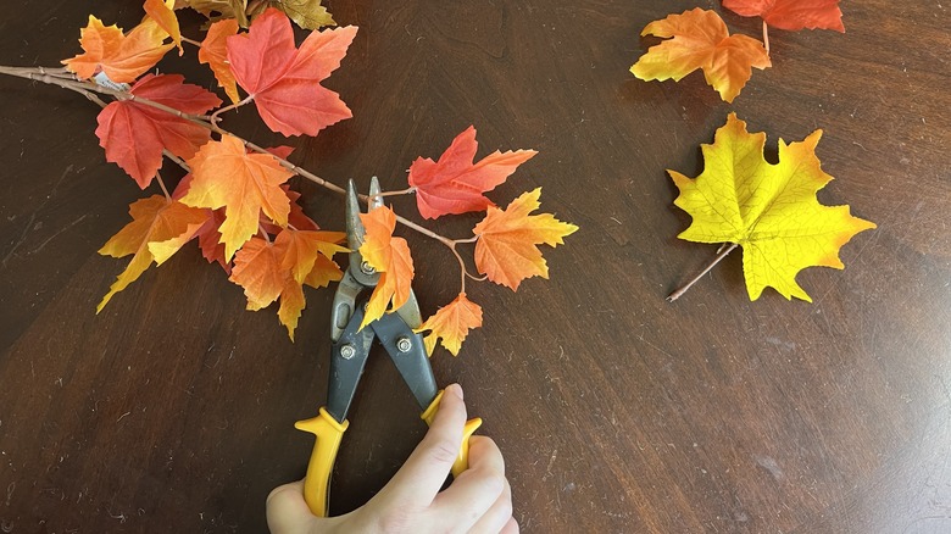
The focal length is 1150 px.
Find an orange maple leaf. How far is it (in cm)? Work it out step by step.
Pixel: (701, 53)
Opposite edges: (641, 34), (771, 64)
Size in pixels = √((771 - 641)² + (64 - 34)²) = 133 px
Real size ≈ 7.4 cm
Depth = focal length × real size / size in pixels = 1150 × 7.4 / 133 = 64.0 cm
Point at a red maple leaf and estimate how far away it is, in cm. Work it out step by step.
Pixel: (290, 73)
Opposite edges: (251, 24), (333, 123)
Size in pixels = √((333 - 251)² + (123 - 24)²) = 129 px
Real size ≈ 6.7 cm
Depth = focal length × real size / size in pixels = 1150 × 6.7 / 129 = 59.7 cm
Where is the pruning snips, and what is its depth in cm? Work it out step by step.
Pixel: (359, 352)
Opposite edges: (324, 516), (378, 182)
Size in pixels = √((378 - 324)² + (516 - 182)²) = 338 px
Real size ≈ 17.8 cm
Depth = focal length × real size / size in pixels = 1150 × 17.8 / 338 = 60.6 cm
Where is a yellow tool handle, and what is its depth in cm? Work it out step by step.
Pixel: (321, 459)
Opposite edges: (316, 515), (326, 410)
Size in pixels = √((326 - 316)² + (515 - 410)²) = 105 px
Real size ≈ 5.5 cm
Depth = focal length × real size / size in pixels = 1150 × 5.5 / 105 = 60.2 cm
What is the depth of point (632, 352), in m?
0.633
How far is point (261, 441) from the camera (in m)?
0.637
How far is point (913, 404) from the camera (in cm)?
62.5
